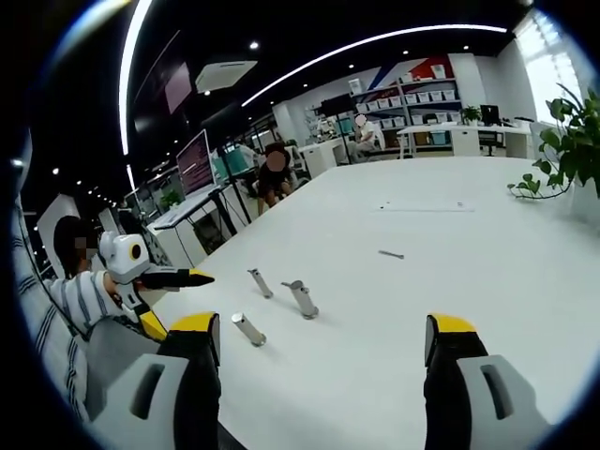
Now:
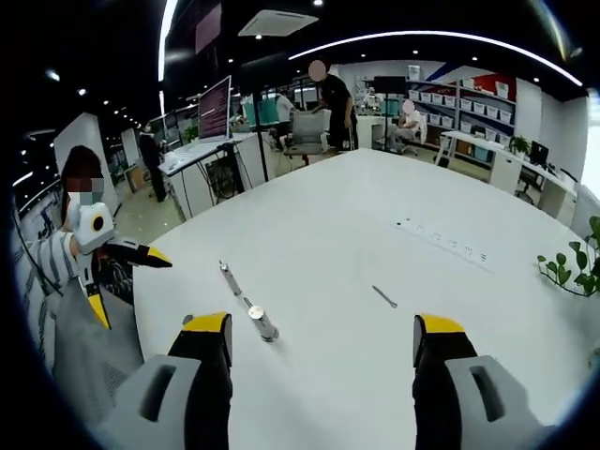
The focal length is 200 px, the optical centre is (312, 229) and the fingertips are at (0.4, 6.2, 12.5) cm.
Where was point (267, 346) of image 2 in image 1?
[310, 321]
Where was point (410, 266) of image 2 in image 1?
[402, 230]
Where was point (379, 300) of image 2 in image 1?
[387, 258]
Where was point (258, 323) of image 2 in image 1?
[300, 296]
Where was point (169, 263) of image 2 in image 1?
[211, 278]
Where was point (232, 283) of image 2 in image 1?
[263, 287]
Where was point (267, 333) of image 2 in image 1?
[308, 310]
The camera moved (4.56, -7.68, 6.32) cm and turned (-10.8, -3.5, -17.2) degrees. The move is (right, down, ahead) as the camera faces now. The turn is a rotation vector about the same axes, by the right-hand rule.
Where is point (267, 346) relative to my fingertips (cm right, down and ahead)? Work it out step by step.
Match in image 1: (310, 321)
Lens distortion: too large to triangulate
Depth ≈ 22.9 cm
Right of the camera ≈ -6.1 cm
Down from the camera ≈ 15.6 cm
From the fingertips = (right, down, depth) - fingertips = (-6.1, 15.6, 22.9) - (0.4, 6.2, 12.5) = (-6.5, 9.4, 10.4) cm
Between the fingers? no
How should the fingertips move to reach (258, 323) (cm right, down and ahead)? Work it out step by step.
Match in image 1: (300, 296)
Lens distortion: too large to triangulate
Depth ≈ 20.9 cm
Right of the camera ≈ -6.4 cm
Down from the camera ≈ 11.1 cm
From the fingertips = (right, down, depth) - fingertips = (-6.4, 11.1, 20.9) - (0.4, 6.2, 12.5) = (-6.8, 4.9, 8.4) cm
Between the fingers? no
